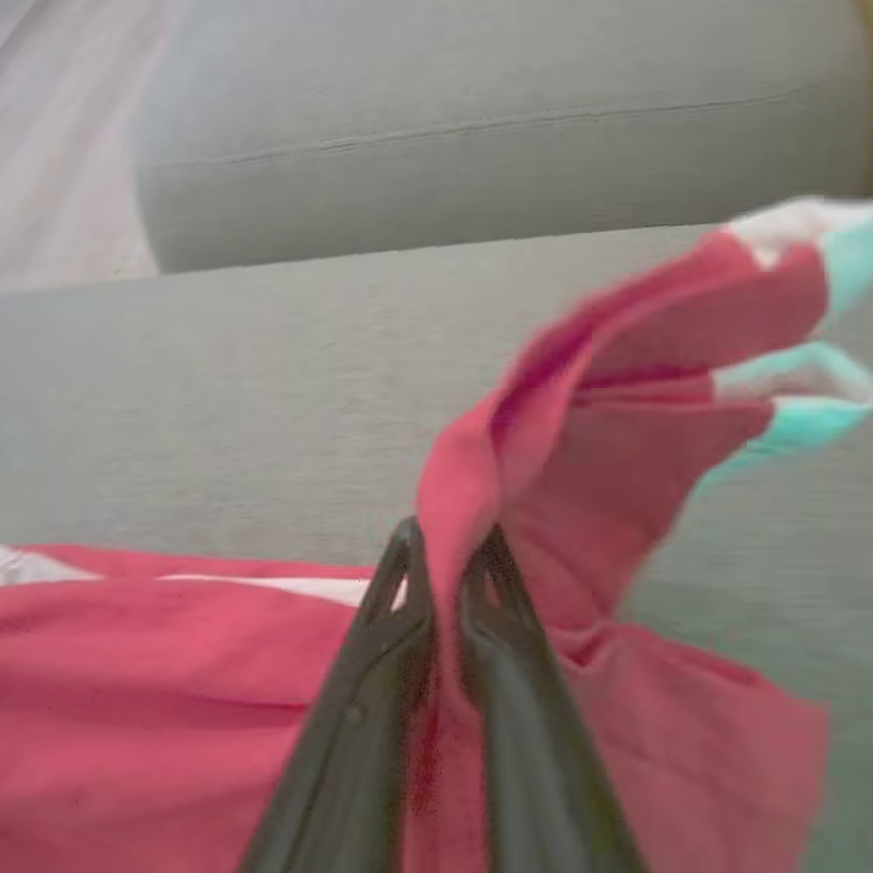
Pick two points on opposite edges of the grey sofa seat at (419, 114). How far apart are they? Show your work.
Real size ~ 53.5 cm
Edges: (134, 141), (872, 72)
Apparent size = sqrt((872 - 134)**2 + (141 - 72)**2) = 741 px
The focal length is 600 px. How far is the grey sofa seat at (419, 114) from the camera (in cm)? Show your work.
Depth = focal length * real size / apparent size = 600 * 53.5 / 741 = 43.3 cm
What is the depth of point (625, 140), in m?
0.391
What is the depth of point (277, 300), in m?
0.297
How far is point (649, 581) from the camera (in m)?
0.191
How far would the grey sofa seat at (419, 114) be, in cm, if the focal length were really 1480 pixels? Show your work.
Depth = focal length * real size / apparent size = 1480 * 53.5 / 741 = 106.9 cm
